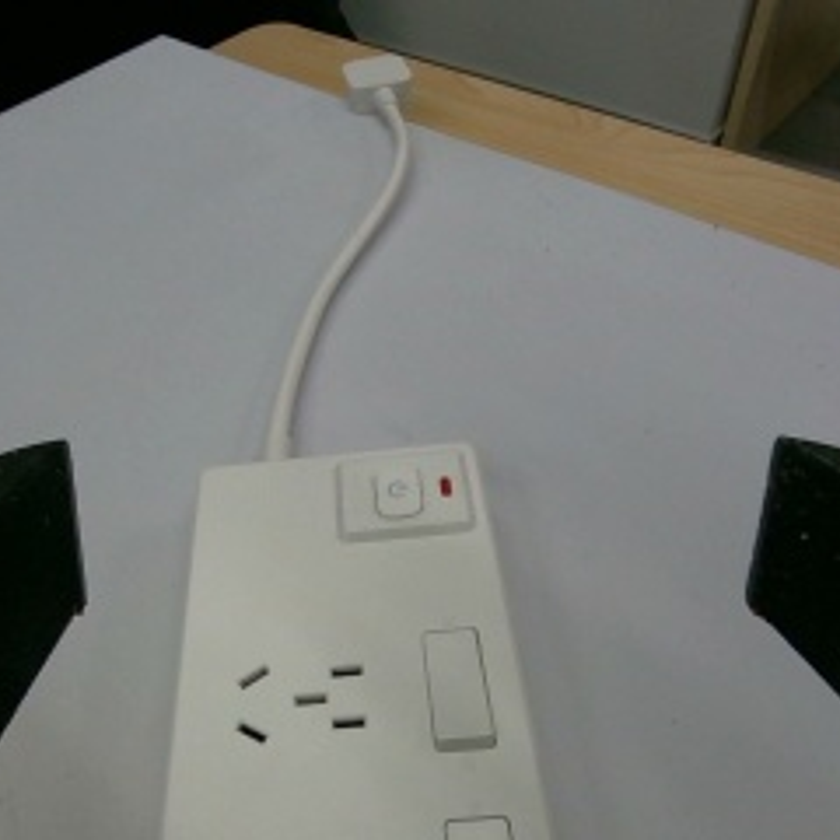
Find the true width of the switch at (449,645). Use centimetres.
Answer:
1.3 centimeters
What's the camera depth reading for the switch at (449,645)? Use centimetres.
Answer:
18.7 centimeters
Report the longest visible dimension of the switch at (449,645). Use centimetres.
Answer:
2.8 centimeters
